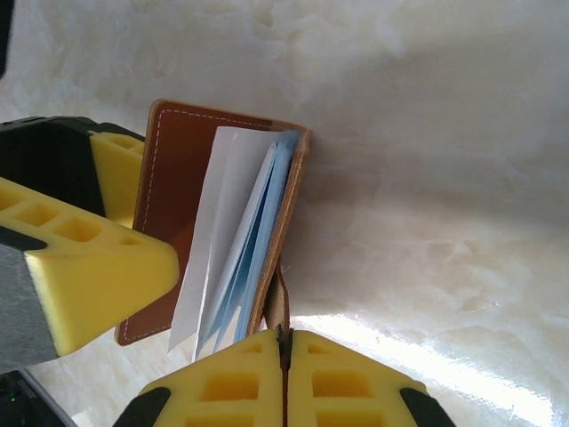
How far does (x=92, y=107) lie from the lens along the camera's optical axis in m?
0.274

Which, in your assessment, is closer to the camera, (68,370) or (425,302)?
(425,302)

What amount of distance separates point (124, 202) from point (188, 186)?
0.047 metres

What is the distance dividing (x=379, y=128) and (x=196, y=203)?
8.1 cm

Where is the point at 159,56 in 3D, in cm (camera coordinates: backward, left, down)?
(-22.1, 8.0, -10.2)

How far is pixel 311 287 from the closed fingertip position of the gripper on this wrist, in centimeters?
8.3

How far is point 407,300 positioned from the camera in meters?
0.148

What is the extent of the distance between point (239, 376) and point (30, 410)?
1.600 ft

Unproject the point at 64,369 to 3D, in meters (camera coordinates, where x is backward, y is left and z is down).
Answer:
(-0.362, 0.230, 0.159)

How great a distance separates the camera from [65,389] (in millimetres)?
368

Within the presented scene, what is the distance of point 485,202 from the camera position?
5.02 inches

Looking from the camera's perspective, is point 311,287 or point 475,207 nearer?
point 475,207

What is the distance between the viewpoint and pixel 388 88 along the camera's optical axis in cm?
14.2

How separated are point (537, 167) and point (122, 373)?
0.322 m

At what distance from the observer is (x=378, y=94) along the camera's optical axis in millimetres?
145

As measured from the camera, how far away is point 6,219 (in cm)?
9.2

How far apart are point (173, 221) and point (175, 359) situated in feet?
0.503

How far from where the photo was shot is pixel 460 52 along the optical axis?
0.126 m

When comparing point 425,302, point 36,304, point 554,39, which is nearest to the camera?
point 36,304

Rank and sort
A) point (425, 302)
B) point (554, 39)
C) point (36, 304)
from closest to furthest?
point (36, 304) → point (554, 39) → point (425, 302)

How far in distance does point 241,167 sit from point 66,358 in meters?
0.359

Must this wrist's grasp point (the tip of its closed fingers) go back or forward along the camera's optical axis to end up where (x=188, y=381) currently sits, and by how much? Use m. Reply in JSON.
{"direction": "back", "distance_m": 0.027}

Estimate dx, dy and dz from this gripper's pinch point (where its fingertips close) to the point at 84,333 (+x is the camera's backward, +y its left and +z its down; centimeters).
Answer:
(-0.6, 5.8, -0.2)

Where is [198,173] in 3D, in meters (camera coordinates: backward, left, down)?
(-0.135, 0.033, -0.017)

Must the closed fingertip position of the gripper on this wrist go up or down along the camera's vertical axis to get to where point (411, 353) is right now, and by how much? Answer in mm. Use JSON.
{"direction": "down", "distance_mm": 23}

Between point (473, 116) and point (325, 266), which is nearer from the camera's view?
point (473, 116)

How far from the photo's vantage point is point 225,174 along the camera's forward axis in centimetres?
11.5
